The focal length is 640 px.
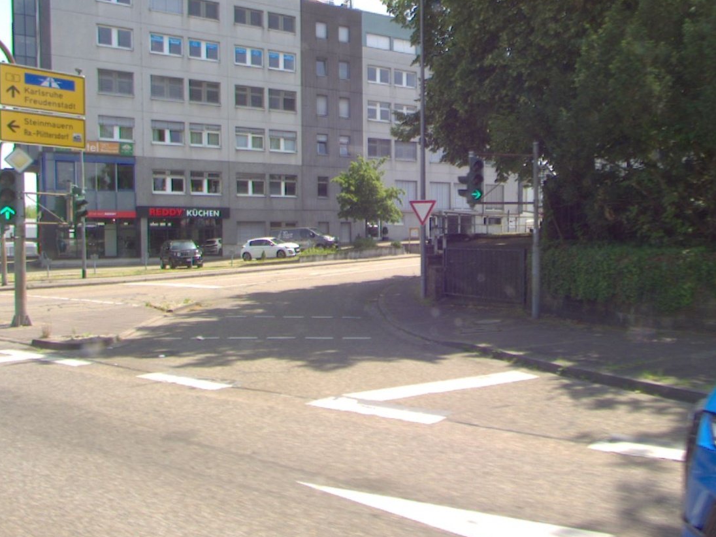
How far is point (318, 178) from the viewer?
5265 cm

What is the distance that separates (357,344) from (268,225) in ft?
133

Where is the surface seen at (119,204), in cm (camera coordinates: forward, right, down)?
(4616, -1648, -430)

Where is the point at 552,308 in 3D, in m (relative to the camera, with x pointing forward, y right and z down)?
(13.29, 4.12, 0.81)

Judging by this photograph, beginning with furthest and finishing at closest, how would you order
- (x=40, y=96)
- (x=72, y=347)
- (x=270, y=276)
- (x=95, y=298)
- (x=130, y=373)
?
(x=270, y=276), (x=95, y=298), (x=40, y=96), (x=72, y=347), (x=130, y=373)

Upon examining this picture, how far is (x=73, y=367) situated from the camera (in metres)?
9.32

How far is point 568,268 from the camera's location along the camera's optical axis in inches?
492

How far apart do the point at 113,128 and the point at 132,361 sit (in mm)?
40283

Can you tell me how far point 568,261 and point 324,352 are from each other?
5428 mm

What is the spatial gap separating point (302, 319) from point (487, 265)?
694cm

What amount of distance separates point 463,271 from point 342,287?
22.3 ft

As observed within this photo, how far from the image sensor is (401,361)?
9.20 meters

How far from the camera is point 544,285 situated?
13556 millimetres

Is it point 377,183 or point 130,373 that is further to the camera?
point 377,183

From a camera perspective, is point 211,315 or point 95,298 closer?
point 211,315

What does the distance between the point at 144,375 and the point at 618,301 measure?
7.85 meters

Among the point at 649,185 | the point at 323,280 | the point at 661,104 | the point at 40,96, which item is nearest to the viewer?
the point at 661,104

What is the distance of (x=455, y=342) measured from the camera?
10.5 metres

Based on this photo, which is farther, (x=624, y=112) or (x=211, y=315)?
(x=211, y=315)

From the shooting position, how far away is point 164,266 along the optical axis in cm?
4029

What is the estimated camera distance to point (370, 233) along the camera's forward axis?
54756 mm

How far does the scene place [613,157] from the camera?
11.1 m

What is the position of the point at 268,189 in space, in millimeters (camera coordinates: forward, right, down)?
(50808, -6855, -5963)
